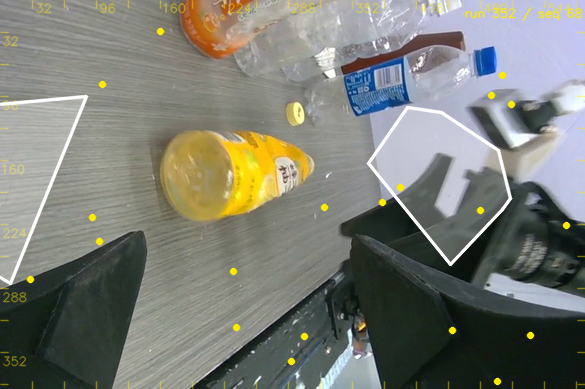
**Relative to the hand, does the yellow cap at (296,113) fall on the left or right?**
right

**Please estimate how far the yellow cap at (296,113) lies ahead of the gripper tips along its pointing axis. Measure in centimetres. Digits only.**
29.9

